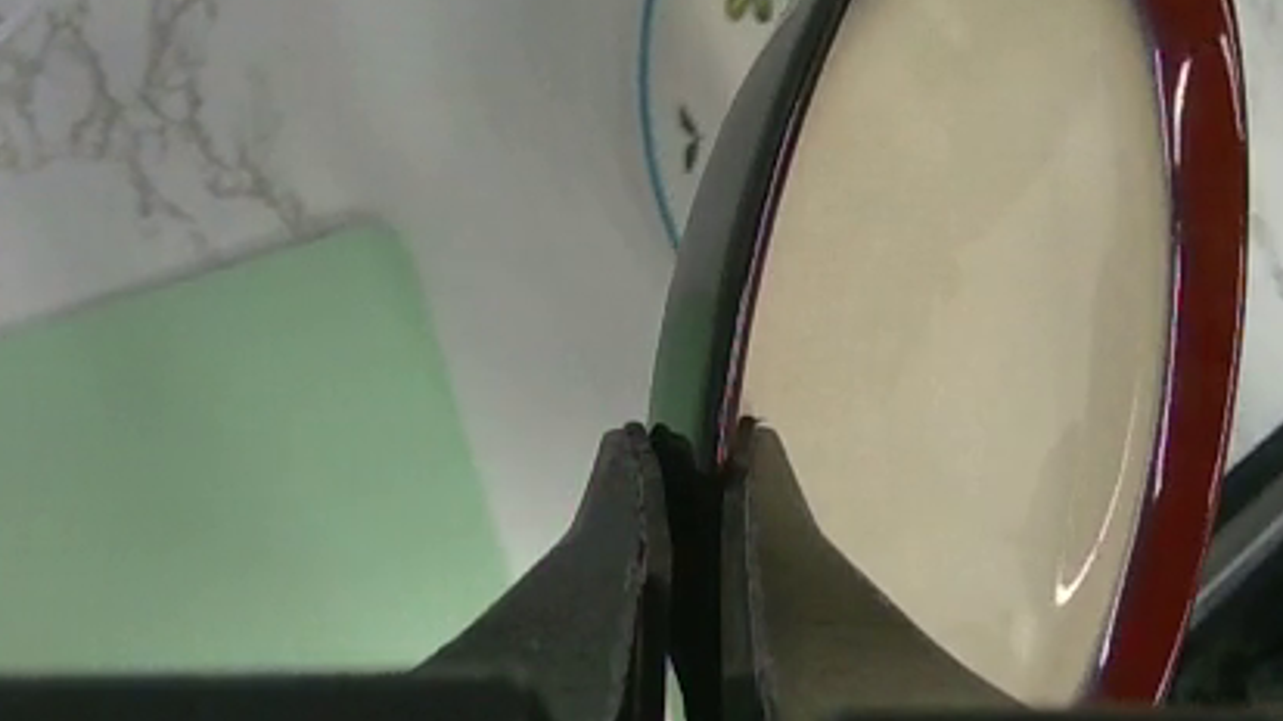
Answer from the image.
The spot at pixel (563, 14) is 0.0 inches above the table.
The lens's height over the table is 11.9 inches.
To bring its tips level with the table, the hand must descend 7.0 inches.
